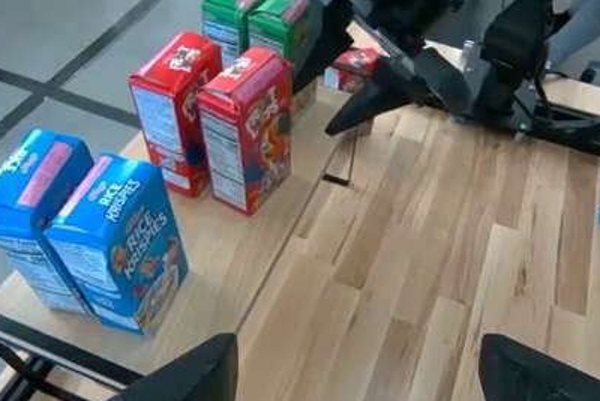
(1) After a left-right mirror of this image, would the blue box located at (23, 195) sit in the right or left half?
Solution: right
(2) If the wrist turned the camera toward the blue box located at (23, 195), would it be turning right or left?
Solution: left
